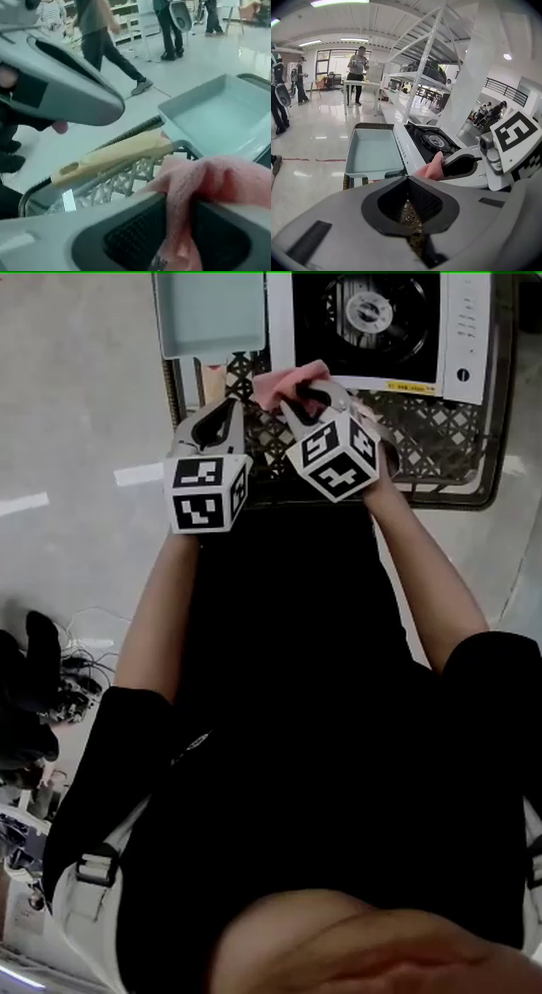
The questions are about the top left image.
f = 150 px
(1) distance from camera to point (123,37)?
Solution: 372.5cm
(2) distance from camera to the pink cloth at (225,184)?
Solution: 8.2cm
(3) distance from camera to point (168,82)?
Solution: 181.5cm
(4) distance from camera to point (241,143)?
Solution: 13.1cm
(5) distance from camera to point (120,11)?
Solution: 337.6cm
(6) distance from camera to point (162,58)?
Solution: 233.3cm
